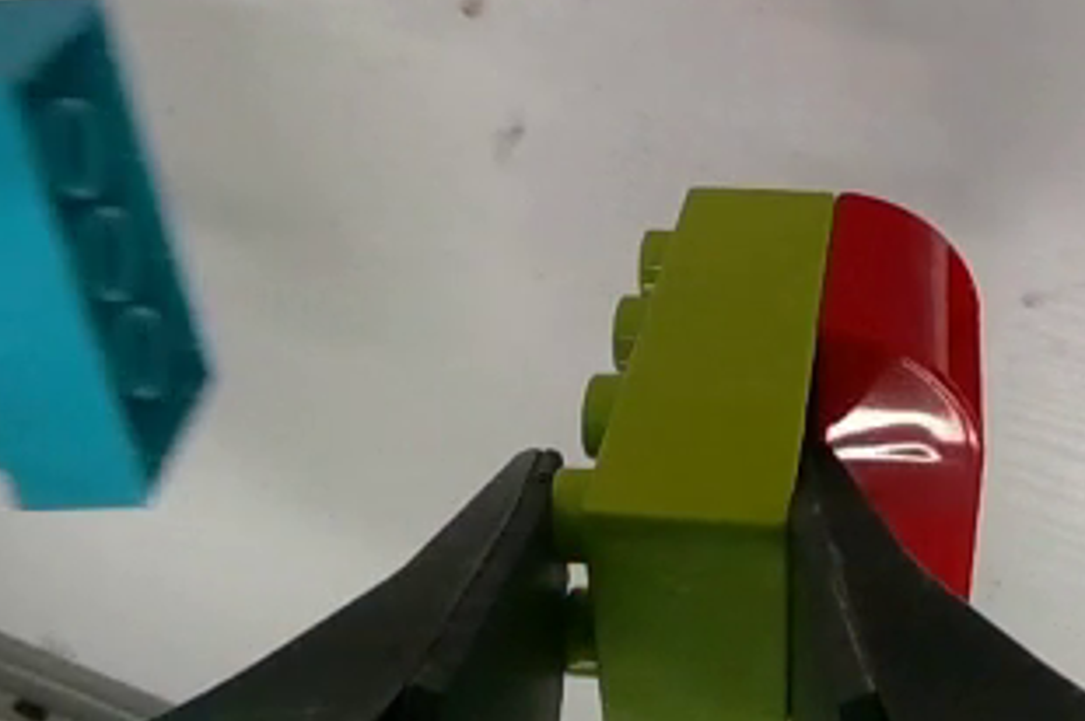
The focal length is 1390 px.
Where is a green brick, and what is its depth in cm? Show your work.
Position in the image: (677, 516)
Opposite edges: (597, 456), (796, 474)
Size in the image = √((796 - 597)² + (474 - 456)²) = 200 px
Actual size ≈ 1.9 cm
Distance = focal length · actual size / size in the image = 1390 · 1.9 / 200 = 13.2 cm
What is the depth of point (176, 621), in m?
0.367
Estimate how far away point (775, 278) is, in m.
0.154
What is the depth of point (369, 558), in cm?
33.5
